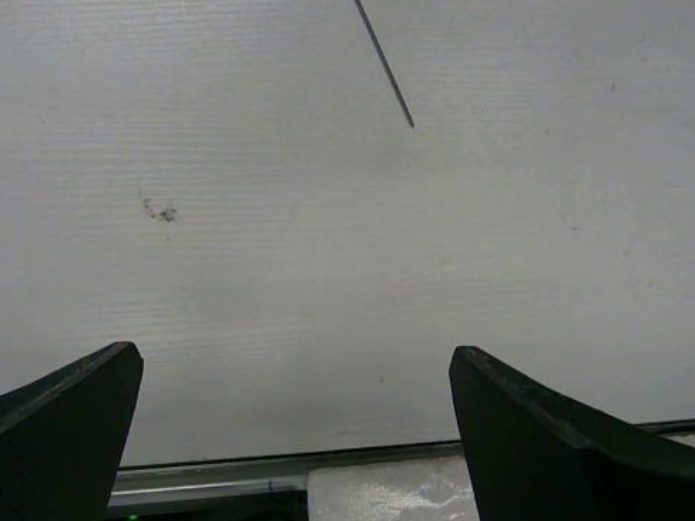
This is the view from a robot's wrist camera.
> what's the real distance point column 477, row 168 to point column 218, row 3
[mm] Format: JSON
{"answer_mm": 147}
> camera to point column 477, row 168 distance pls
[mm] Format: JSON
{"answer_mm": 289}
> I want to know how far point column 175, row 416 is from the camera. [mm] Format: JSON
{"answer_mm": 290}
